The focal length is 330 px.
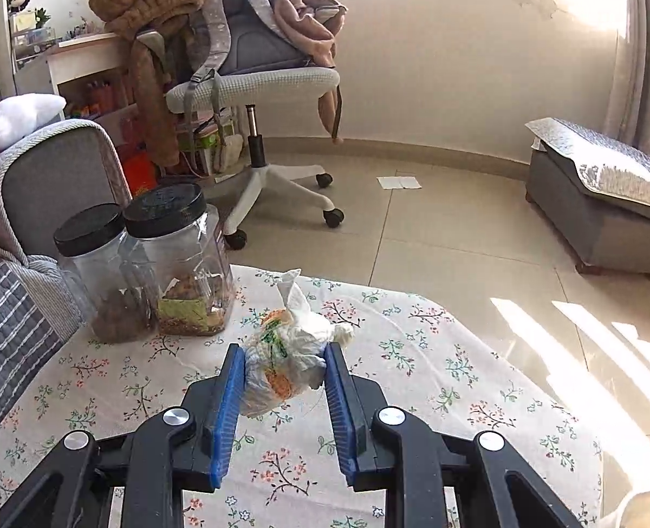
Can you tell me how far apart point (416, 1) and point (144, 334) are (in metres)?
1.590

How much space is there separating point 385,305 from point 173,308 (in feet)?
0.828

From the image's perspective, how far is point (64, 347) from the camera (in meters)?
0.335

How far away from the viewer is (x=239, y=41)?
764mm

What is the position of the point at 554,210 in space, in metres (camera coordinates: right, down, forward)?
(0.841, -0.194, 0.994)

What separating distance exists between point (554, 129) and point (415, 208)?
65.0 cm

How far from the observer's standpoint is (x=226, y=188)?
3.663ft

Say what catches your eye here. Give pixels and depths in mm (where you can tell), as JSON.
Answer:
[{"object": "crumpled white wrapper", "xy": [289, 352], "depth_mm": 122}, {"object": "office chair", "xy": [254, 86], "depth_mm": 723}, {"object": "grey bench", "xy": [611, 211]}]

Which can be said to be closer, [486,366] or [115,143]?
[486,366]

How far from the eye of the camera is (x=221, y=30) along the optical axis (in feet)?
2.467

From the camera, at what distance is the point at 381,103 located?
1456 millimetres

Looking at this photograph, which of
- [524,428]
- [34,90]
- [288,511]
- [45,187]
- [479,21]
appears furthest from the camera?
[479,21]

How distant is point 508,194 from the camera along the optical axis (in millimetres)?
1272

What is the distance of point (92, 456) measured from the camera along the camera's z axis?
5.2cm

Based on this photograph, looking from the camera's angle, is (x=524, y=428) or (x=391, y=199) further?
(x=391, y=199)

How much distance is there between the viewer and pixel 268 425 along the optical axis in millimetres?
278

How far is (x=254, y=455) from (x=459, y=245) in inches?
34.74

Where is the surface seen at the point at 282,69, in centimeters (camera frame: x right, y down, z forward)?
(-9.7, -50.7, 76.1)
